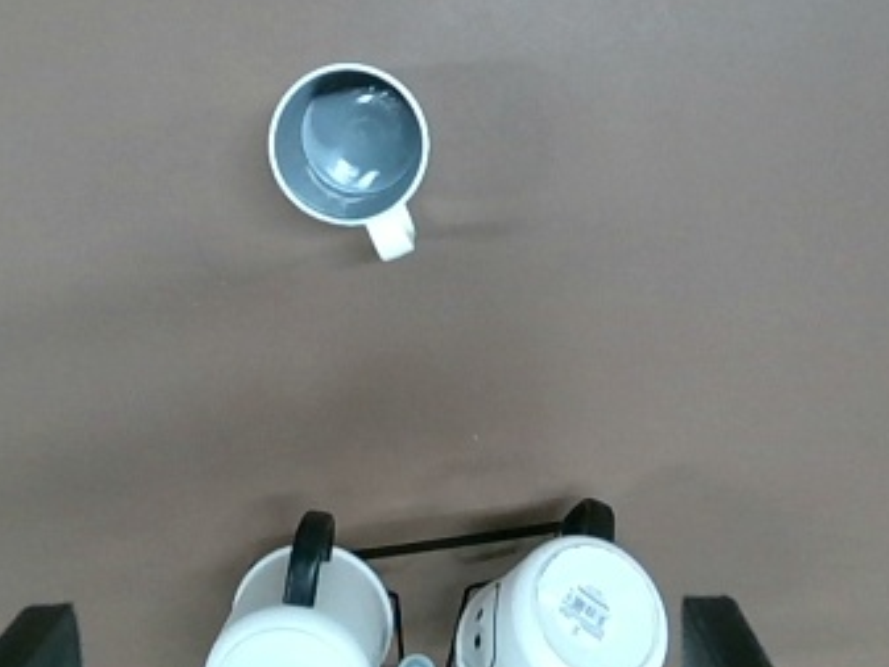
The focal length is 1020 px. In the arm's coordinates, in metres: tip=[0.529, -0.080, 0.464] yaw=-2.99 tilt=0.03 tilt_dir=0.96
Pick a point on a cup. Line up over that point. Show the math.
Cup: at (304, 636)
Spot straight below the gripper: (441, 238)
Offset right in the picture ≈ -0.069 m
Offset up in the picture ≈ -0.183 m
Picture right, in the arm's axes = (cos(yaw), sin(yaw)) = (cos(-2.99), sin(-2.99)) = (-0.989, -0.151)
Picture up, in the arm's axes = (-sin(yaw), cos(yaw)) = (0.151, -0.989)
Move = offset right * picture right + offset up * picture up = -0.069 * (-0.989, -0.151) + (-0.183) * (0.151, -0.989) = (0.041, 0.191) m
Goal = tip + move = (0.529, -0.080) + (0.041, 0.191) = (0.570, 0.111) m
Distance to move = sqrt(0.041^2 + 0.191^2) = 0.195 m
Already lined up (within 0.02 m)? 0.195 >= 0.02, so no
